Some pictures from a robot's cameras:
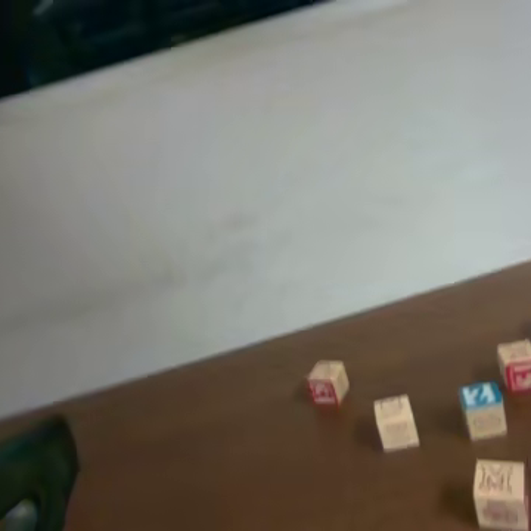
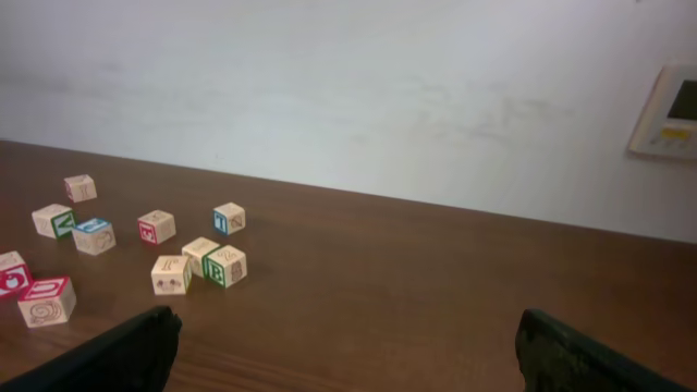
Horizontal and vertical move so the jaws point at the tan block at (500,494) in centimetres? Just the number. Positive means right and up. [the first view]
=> [11.9, -19.0]
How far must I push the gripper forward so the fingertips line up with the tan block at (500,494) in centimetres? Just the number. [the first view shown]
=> 13.6
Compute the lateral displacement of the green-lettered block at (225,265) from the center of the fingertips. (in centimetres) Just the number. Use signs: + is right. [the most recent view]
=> -13.0
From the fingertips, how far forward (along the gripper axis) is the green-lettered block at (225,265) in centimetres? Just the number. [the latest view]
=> 23.9
